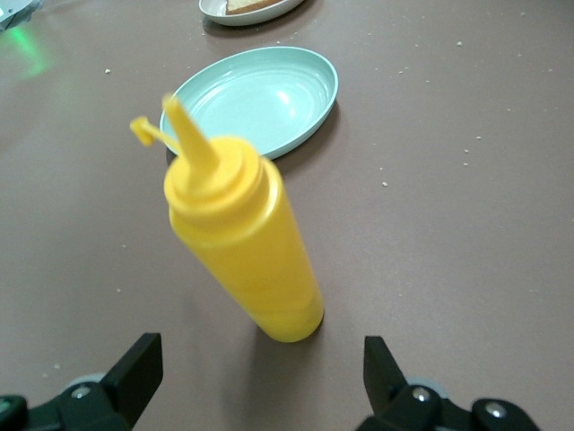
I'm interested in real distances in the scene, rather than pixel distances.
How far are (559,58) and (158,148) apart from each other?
42.8 cm

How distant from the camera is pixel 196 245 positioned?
0.128m

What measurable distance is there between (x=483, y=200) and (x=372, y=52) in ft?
0.810

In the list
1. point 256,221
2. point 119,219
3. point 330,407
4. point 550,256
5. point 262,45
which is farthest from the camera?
point 262,45

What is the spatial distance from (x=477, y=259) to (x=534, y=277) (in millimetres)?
34

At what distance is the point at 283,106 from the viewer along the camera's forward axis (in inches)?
15.08

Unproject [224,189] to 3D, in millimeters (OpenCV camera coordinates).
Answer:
(-21, -9, 115)

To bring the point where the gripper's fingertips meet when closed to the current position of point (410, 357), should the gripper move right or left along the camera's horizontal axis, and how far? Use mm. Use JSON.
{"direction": "right", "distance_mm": 85}

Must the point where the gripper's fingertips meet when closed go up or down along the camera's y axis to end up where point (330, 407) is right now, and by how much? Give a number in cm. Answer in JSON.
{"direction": "down", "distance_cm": 5.3}

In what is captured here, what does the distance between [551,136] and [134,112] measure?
0.460m

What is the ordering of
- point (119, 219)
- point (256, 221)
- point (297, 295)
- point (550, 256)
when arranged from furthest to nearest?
point (119, 219) > point (550, 256) > point (297, 295) > point (256, 221)

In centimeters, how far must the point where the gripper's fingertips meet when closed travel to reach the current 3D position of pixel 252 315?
3.2

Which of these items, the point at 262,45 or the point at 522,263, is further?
the point at 262,45

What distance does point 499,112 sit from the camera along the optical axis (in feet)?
1.033

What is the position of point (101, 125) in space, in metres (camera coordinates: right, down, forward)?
(-0.248, -0.121, 0.456)

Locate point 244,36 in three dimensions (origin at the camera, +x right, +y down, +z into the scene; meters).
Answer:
(-0.067, -0.271, 0.519)

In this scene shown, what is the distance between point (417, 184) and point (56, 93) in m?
0.563

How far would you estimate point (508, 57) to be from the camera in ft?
1.174

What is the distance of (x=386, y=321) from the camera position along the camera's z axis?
0.227m

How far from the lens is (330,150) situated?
1.095ft

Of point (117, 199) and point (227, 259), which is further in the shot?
point (117, 199)

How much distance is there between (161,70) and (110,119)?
113mm

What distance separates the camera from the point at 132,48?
0.582 metres

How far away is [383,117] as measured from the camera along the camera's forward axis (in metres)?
0.345

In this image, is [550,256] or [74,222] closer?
[550,256]

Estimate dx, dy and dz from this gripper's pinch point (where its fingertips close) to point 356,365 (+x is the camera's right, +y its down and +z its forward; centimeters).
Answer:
(5.3, 3.3, 5.2)

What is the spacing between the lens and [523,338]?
0.204 meters
